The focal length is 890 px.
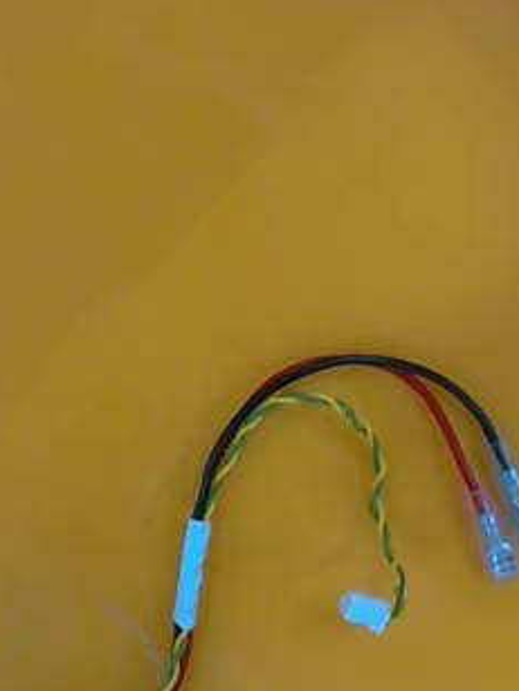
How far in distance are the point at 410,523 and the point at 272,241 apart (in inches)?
2.50

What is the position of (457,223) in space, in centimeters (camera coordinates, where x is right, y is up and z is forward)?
(3.6, 2.2, 16.8)

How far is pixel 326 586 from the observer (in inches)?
7.15

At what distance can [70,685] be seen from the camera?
0.18 m

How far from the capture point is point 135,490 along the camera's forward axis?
176mm

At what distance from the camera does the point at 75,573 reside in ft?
0.59

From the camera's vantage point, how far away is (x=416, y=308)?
0.17 meters

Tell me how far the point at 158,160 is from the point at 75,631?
98mm

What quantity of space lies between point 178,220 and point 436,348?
0.06 meters

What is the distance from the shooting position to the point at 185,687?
186mm

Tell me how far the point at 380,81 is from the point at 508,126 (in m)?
0.03

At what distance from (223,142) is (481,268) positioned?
53mm

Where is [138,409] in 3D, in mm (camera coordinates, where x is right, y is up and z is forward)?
(-24, -13, 172)

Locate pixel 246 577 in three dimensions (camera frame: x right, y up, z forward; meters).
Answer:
(-0.003, -0.048, 0.180)

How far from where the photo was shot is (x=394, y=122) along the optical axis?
163 mm

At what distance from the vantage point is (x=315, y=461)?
0.577 feet

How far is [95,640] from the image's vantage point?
182 millimetres
